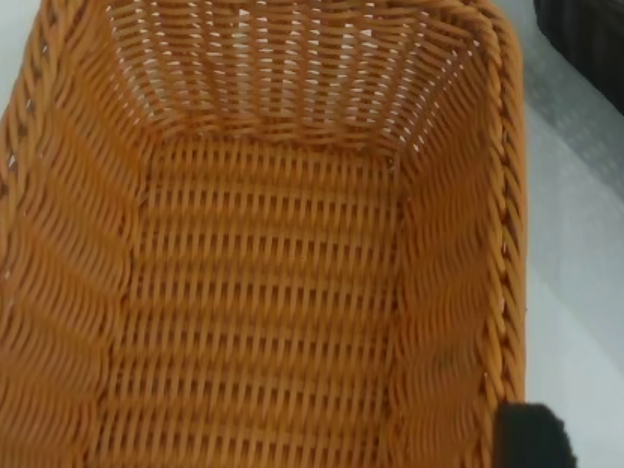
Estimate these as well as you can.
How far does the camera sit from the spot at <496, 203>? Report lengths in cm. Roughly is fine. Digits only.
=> 36
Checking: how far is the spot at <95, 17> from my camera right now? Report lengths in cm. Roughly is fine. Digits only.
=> 41
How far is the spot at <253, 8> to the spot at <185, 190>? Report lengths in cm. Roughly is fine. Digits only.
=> 9
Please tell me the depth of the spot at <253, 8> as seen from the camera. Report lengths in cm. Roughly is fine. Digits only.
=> 42
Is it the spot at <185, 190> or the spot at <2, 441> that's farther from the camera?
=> spot at <185, 190>
